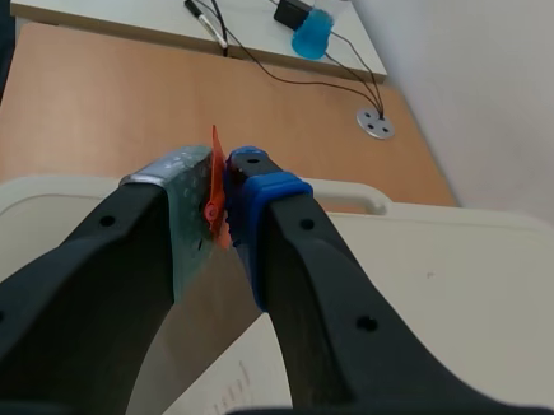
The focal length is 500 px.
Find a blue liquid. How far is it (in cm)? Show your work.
Position in the image: (311, 38)
Edge pixels: (305, 57), (320, 10)
Apparent size = √((320 − 305)² + (57 − 10)²) = 49 px
Actual size ≈ 9.1 cm
Depth = focal length × actual size ÷ apparent size = 500 × 9.1 ÷ 49 = 92.9 cm
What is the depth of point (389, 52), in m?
1.051
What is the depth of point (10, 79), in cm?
66.6
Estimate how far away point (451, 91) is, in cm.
86.8
